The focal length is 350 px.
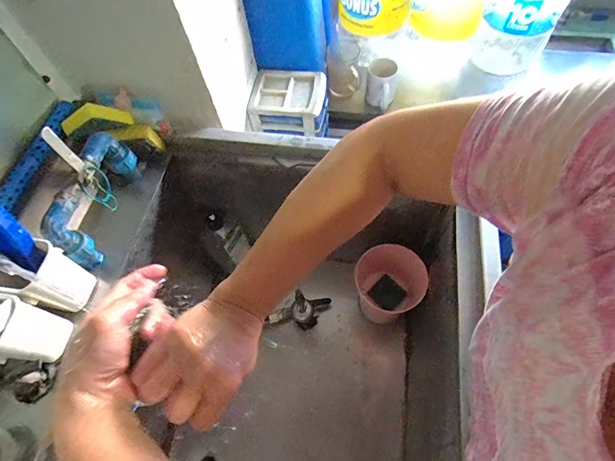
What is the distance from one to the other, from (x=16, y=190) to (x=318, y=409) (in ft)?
2.389

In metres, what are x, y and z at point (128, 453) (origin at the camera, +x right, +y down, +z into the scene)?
(-0.128, 0.161, 0.258)

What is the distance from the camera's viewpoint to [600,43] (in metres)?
1.258

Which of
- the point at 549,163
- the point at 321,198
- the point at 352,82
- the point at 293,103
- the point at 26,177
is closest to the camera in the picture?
the point at 549,163

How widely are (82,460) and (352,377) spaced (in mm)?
677

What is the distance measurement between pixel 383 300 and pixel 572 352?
0.624 m

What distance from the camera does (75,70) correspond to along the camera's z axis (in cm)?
60.8

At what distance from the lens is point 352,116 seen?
1.020 m

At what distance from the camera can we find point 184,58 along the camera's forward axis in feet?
1.833

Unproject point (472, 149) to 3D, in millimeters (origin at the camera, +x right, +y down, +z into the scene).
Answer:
(122, -60, 254)

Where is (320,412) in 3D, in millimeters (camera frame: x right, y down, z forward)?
(31, 429, 830)

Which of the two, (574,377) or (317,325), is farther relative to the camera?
(317,325)

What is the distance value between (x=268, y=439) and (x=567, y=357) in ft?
2.457

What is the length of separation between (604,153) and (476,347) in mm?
194

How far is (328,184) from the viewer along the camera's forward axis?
325mm

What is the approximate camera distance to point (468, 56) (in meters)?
1.120

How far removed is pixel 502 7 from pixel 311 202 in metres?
1.019

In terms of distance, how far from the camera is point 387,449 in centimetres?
77.9

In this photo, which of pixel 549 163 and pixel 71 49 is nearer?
pixel 549 163

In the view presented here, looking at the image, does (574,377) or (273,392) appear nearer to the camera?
(574,377)

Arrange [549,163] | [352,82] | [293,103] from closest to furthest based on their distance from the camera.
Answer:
1. [549,163]
2. [293,103]
3. [352,82]

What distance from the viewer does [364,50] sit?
1146mm

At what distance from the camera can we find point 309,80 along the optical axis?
84.8 centimetres
